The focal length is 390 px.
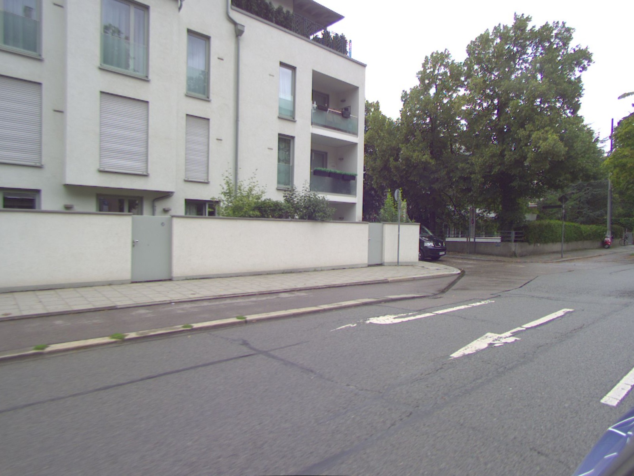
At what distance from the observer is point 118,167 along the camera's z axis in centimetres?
1176

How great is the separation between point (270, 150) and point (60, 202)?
774 cm

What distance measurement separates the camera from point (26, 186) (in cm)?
1064

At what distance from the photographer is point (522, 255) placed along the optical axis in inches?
960

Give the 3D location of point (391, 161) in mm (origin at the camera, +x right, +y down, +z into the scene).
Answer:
(5125, -5067, 27324)

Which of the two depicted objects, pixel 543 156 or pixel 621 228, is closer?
pixel 543 156

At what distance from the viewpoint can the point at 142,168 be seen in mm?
12232

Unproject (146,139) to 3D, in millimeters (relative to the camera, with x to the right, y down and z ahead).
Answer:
(-5427, -2999, 12272)

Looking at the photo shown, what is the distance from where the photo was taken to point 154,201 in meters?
12.9

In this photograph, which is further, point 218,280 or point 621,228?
point 621,228

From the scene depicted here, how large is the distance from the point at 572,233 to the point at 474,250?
9.45 m

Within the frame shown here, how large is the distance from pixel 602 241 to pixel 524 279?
30498 millimetres

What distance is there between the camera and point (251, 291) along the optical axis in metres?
8.98

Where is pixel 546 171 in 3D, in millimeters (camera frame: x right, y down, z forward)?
(13674, -3782, 23853)

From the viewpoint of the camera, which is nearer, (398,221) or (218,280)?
(218,280)

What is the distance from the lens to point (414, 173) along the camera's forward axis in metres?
25.3

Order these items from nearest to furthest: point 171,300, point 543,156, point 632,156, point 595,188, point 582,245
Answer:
1. point 171,300
2. point 543,156
3. point 632,156
4. point 582,245
5. point 595,188

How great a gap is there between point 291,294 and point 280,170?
28.2 feet

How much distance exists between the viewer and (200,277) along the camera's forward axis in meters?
10.4

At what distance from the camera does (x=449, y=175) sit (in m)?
26.1

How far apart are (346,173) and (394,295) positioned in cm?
1012

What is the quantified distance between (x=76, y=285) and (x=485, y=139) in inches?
903

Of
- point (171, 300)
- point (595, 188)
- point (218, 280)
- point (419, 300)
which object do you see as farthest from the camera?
point (595, 188)
